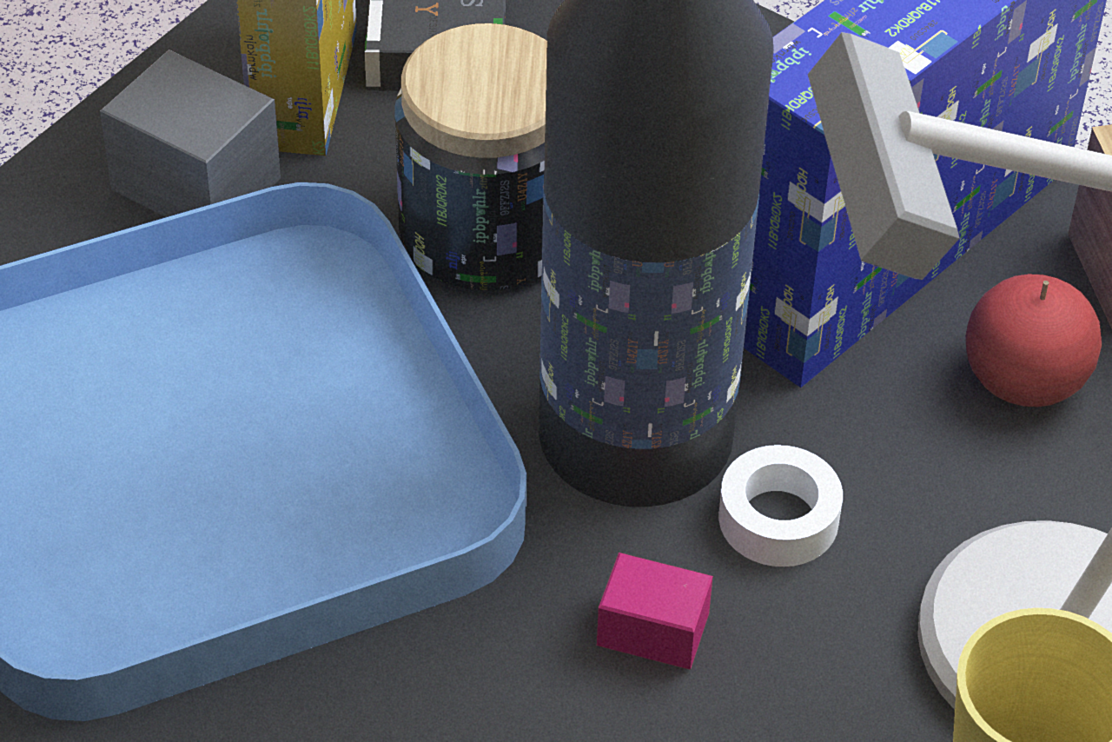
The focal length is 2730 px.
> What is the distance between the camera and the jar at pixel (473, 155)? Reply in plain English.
The jar at pixel (473, 155) has a depth from the camera of 122 centimeters.
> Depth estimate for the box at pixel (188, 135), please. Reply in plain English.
Relative to the camera, the box at pixel (188, 135) sits at a depth of 128 centimeters.
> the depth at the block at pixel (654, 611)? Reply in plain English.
The scene depth at the block at pixel (654, 611) is 113 centimeters.
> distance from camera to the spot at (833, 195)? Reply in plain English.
The camera is separated from the spot at (833, 195) by 116 centimeters.
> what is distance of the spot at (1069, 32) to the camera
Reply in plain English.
The camera sees the spot at (1069, 32) at a depth of 126 centimeters.
